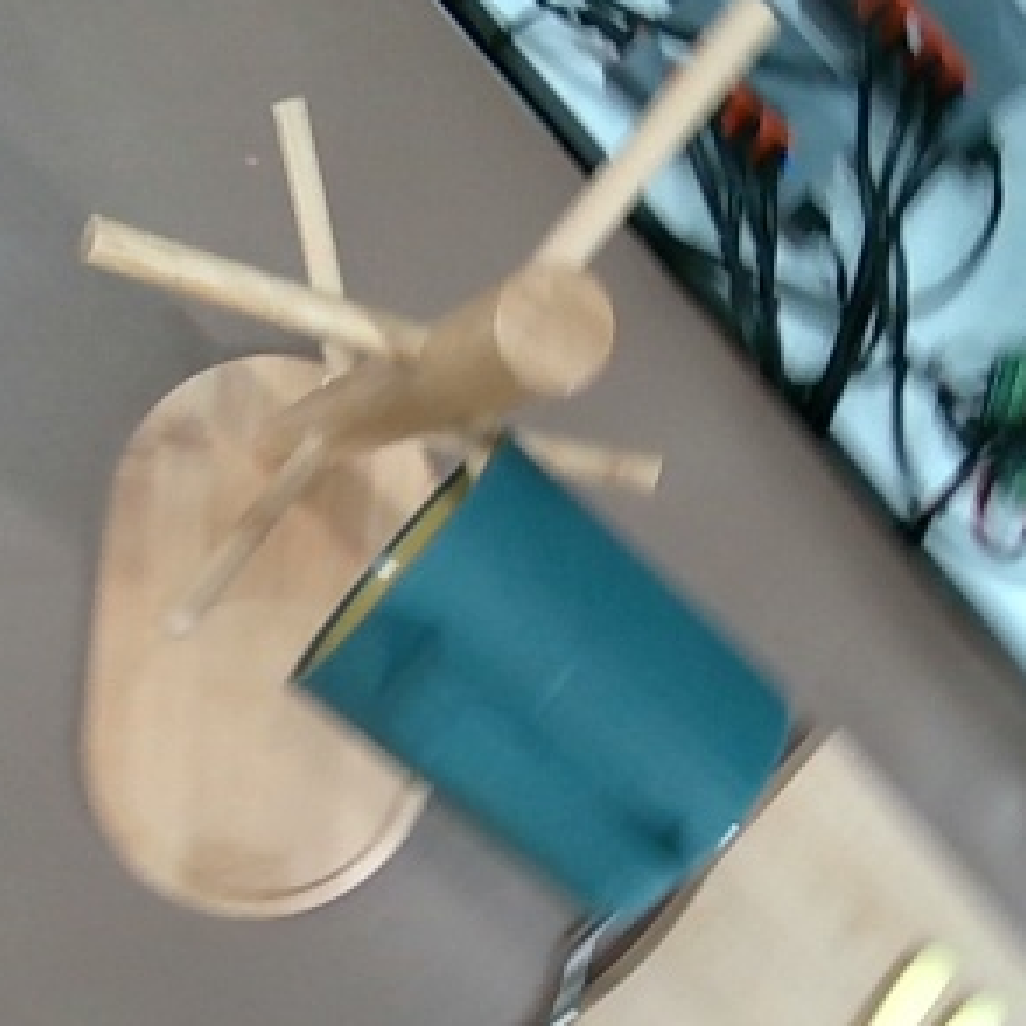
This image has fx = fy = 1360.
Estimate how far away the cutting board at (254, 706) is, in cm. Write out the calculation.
Real size ~ 21.8 cm
Opposite edges: (250, 916), (262, 359)
Apparent size = sqrt((262 - 250)**2 + (916 - 359)**2) = 557 px
Depth = focal length * real size / apparent size = 1360 * 21.8 / 557 = 53.2 cm
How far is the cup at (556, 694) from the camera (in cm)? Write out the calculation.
Real size ~ 7.0 cm
Opposite edges: (460, 808), (657, 576)
Apparent size = sqrt((657 - 460)**2 + (808 - 576)**2) = 304 px
Depth = focal length * real size / apparent size = 1360 * 7.0 / 304 = 31.3 cm
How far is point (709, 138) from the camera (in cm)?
54.4
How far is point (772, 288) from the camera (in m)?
0.566
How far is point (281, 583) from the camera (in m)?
0.531
